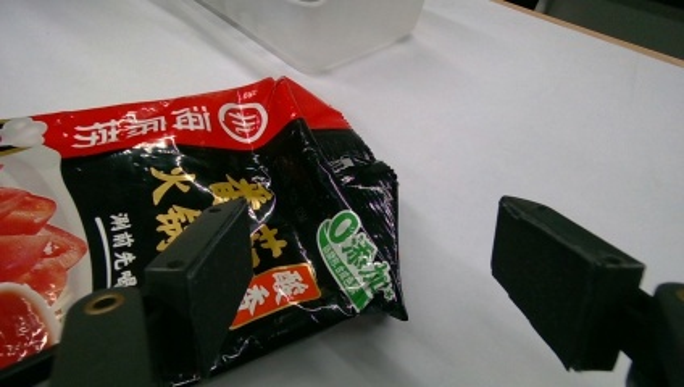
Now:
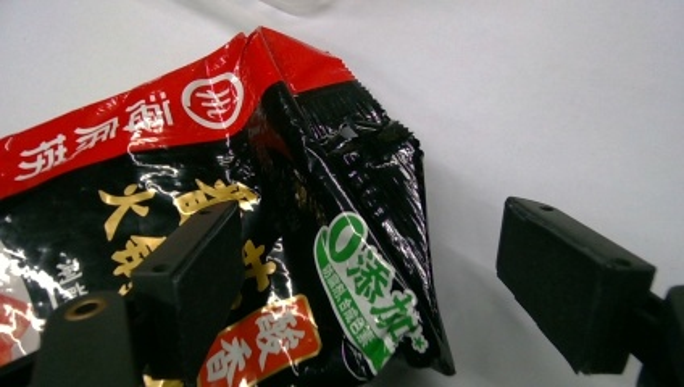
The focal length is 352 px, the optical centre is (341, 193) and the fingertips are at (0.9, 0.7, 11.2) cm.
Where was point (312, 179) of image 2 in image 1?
[320, 187]
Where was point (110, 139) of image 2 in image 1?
[160, 131]
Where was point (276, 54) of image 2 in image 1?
[297, 98]
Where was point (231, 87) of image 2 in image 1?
[257, 114]
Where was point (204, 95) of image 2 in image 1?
[234, 116]
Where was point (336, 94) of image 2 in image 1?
[339, 135]
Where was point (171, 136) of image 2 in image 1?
[209, 139]
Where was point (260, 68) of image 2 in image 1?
[285, 106]
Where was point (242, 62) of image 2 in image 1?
[270, 98]
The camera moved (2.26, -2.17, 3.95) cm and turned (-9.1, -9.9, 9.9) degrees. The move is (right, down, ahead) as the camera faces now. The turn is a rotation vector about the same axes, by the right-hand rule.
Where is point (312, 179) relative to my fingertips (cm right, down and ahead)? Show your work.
In image 1: (320, 187)
Lens distortion: small
Without the rotation = (320, 187) rotated by (9.1, 9.9, -9.9) degrees = (375, 129)
Parallax in x = 375 - 312 = 63 px
Pixels from centre = 375 - 341 = 34 px
Depth = (focal length × move right - pixels from centre × move ahead) / parallax = (352 × 2.26 - 34 × 3.95) / 63 = (795.52 - 134.3) / 63 = 661.22 / 63 = 10.5 cm
Right of the camera = (x - centre x) × depth / focal length = (312 - 341) × 10.5 / 352 = -0.9 cm
Down from the camera = (y - centre y) × depth / focal length = (179 - 193) × 10.5 / 352 = -0.4 cm
From the fingertips = (right, down, depth) - fingertips = (-0.9, -0.4, 10.5) - (0.9, 0.7, 11.2) = (-1.8, -1.1, -0.7) cm
Is that point where the fingertips would close? maybe
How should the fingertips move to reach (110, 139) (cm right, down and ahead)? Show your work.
In image 1: (160, 131)
Lens distortion: small
Without the rotation = (160, 131) rotated by (9.1, 9.9, -9.9) degrees = (214, 104)
Parallax in x = 214 - 110 = 104 px
Pixels from centre = 214 - 341 = -127 px
Depth = (focal length × move right - pixels from centre × move ahead) / parallax = (352 × 2.26 - (-127) × 3.95) / 104 = (795.52 - (-501.65)) / 104 = 1297.17 / 104 = 12.5 cm
Right of the camera = (x - centre x) × depth / focal length = (110 - 341) × 12.5 / 352 = -8.2 cm
Down from the camera = (y - centre y) × depth / focal length = (139 - 193) × 12.5 / 352 = -1.9 cm
From the fingertips = (right, down, depth) - fingertips = (-8.2, -1.9, 12.5) - (0.9, 0.7, 11.2) = (-9.1, -2.6, 1.3) cm
Is that point where the fingertips would close? no
